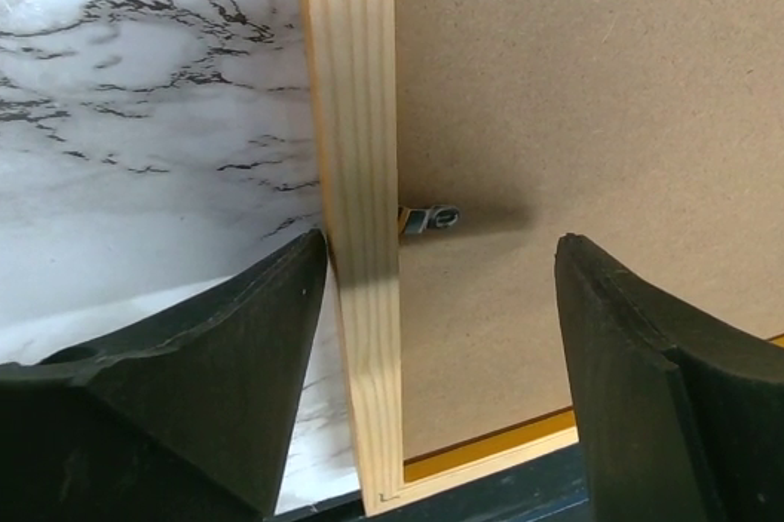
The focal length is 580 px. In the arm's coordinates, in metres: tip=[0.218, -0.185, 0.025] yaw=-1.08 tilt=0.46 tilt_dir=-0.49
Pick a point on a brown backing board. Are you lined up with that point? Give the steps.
Brown backing board: at (667, 20)
Where the gripper would land: (434, 232)
Gap right in the picture ~ 0.063 m
Gap up in the picture ~ 0.049 m
Picture right, in the arm's axes = (cos(yaw), sin(yaw)) = (cos(-1.08), sin(-1.08)) = (0.471, -0.882)
Picture up, in the arm's axes = (-sin(yaw), cos(yaw)) = (0.882, 0.471)
Move = gap right * picture right + gap up * picture up = 0.063 * (0.471, -0.882) + 0.049 * (0.882, 0.471) = (0.073, -0.032) m
Target = tip + move = (0.218, -0.185) + (0.073, -0.032) = (0.291, -0.217) m
Length of the move = sqrt(0.073**2 + (-0.032)**2) = 0.080 m
Lined up (within 0.02 m)? 0.080 >= 0.02, so no
